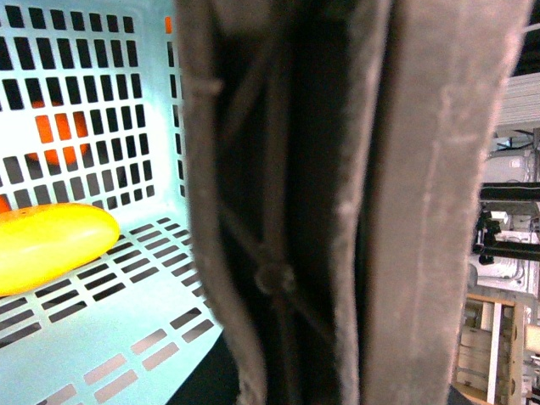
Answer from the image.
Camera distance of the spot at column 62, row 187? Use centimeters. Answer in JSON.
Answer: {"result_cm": 29.0}
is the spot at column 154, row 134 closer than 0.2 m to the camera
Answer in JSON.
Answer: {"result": false}
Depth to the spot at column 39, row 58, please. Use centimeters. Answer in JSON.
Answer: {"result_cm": 25.0}
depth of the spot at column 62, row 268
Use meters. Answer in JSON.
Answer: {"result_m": 0.266}
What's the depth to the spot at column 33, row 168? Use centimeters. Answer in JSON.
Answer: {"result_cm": 27.0}
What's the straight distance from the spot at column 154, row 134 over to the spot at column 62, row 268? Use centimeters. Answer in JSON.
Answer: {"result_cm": 14.7}
